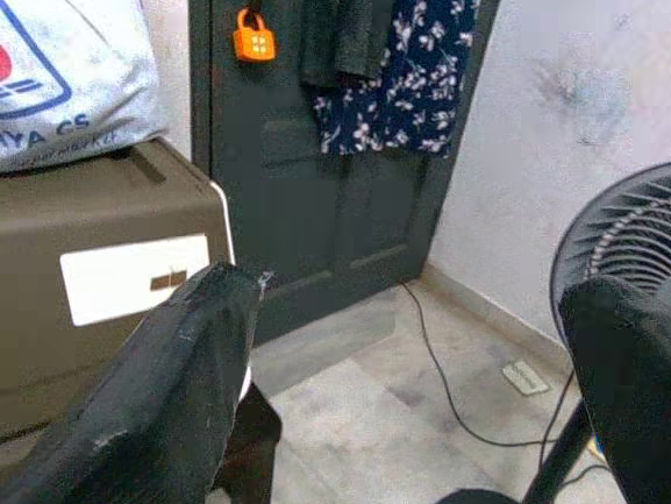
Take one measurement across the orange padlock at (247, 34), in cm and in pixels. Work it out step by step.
Real size ~ 6.6 cm
Edge pixels: (234, 34), (273, 34)
Apparent size = 273 - 234 = 39 px
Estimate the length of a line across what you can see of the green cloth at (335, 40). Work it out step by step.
Real size ~ 15.6 cm
Edge pixels: (304, 40), (386, 40)
Apparent size = 386 - 304 = 82 px
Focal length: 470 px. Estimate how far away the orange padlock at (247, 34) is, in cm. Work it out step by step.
Distance = focal length * real size / apparent size = 470 * 6.6 / 39 = 79.5 cm
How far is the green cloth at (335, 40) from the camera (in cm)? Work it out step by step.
Distance = focal length * real size / apparent size = 470 * 15.6 / 82 = 89.4 cm
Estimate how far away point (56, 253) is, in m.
0.311
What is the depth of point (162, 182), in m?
0.394
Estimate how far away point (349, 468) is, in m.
0.967
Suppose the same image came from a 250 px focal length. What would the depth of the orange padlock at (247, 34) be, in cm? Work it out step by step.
Distance = focal length * real size / apparent size = 250 * 6.6 / 39 = 42.3 cm
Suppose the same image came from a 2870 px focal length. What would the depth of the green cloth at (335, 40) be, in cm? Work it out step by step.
Distance = focal length * real size / apparent size = 2870 * 15.6 / 82 = 546.0 cm
